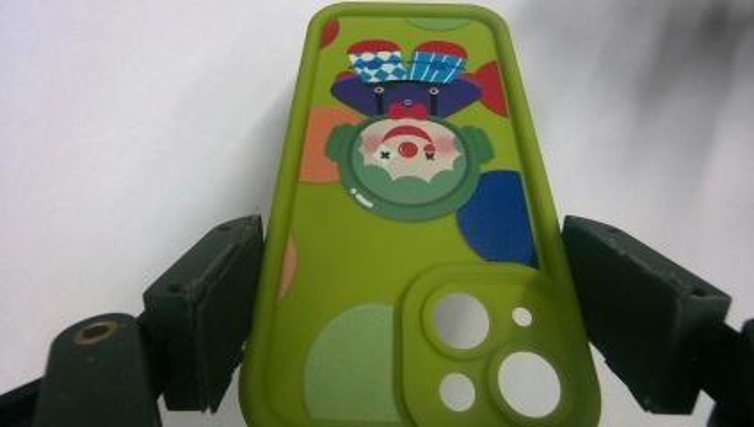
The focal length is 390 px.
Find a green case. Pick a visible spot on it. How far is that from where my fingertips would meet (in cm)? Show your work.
Where the fingertips would meet: pixel (409, 239), depth ~ 11.4 cm
Green case: pixel (417, 306), depth ~ 8.0 cm
Ahead = object depth - fingertip depth = 8.0 - 11.4 = -3.4 cm
Right of the fingertips ~ -0.1 cm
Down from the fingertips ~ 1.2 cm
Total distance = sqrt(ahead**2 + right**2 + down**2) = sqrt((-3.4)**2 + (-0.1)**2 + 1.2**2) = 3.6 cm
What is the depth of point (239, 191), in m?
0.17
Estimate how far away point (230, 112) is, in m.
0.19
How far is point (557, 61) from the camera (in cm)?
21.2
